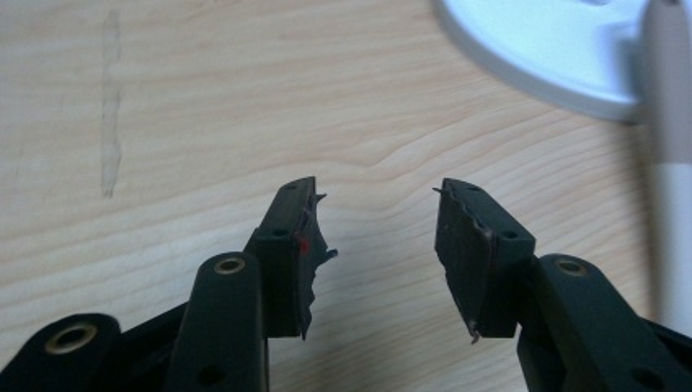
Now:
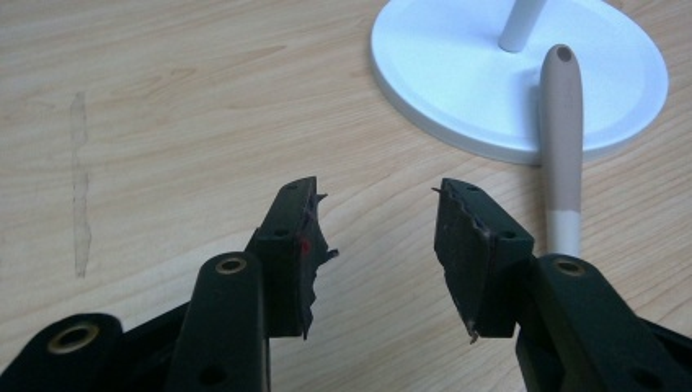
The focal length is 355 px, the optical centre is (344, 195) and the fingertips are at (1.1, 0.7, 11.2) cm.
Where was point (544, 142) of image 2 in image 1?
[647, 94]
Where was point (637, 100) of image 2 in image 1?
out of view
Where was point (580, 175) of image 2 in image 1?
out of view
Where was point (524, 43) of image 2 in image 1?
out of view
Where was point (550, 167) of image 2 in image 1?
[658, 119]
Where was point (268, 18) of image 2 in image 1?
out of view
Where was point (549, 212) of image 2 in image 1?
[657, 167]
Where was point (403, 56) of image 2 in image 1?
out of view
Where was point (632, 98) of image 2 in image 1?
out of view
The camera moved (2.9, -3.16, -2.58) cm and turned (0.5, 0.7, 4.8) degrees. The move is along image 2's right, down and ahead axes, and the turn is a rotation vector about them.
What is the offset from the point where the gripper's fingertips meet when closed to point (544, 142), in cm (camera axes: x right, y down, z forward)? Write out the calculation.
Same point in image 1: (647, 94)
Lens distortion: small
With the camera's turn undone = (647, 94) rotated by (-0.5, -0.7, -4.8) degrees = (630, 74)
Parallax in x = 630 − 544 = 86 px
Pixels from centre = 630 − 344 = 286 px
Depth = (focal length × move right − pixels from centre × move ahead) / parallax = (355 × 2.9 − 286 × (-2.58)) / 86 = (1029.5 − (-737.88)) / 86 = 1767.38 / 86 = 20.6 cm
Right of the camera = (x − centre x) × depth / focal length = (544 − 344) × 20.6 / 355 = 11.6 cm
Down from the camera = (y − centre y) × depth / focal length = (142 − 195) × 20.6 / 355 = -3.1 cm
Offset = (right, down, depth) − fingertips = (11.6, -3.1, 20.6) − (1.1, 0.7, 11.2) = (10.5, -3.8, 9.4) cm
Would closing now pinch that exact spot? no
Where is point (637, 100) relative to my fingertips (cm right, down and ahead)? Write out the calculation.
Same point in image 1: out of view, so can't triangulate
Depth ≈ 23.0 cm
Right of the camera ≈ 19.2 cm
Down from the camera ≈ -6.2 cm
Offset = (right, down, depth) − fingertips = (19.2, -6.2, 23.0) − (1.1, 0.7, 11.2) = (18.1, -6.9, 11.8) cm
Would closing now pinch that exact spot? no
